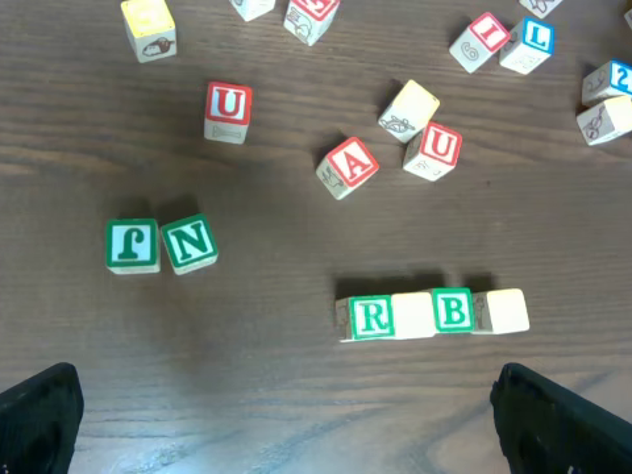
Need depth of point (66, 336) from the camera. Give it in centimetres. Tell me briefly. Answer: I'd say 25.8 centimetres.
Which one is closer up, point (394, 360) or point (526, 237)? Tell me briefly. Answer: Point (394, 360), I think.
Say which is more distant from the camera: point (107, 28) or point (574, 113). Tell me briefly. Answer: Point (574, 113) is further away.
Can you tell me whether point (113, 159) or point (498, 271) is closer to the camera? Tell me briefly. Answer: Point (113, 159) is nearer the lens.
